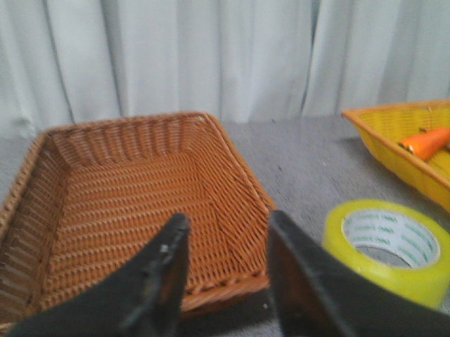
The brown wicker basket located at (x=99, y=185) closer than 10 in to the fingertips? Return a boolean.

false

what's the side-to-side gap from the fingers to the tape
Roughly is fine.

7 in right, more or less.

What's the along-axis gap between the gripper tips and the tape? Roughly is fine.

About 8 in.

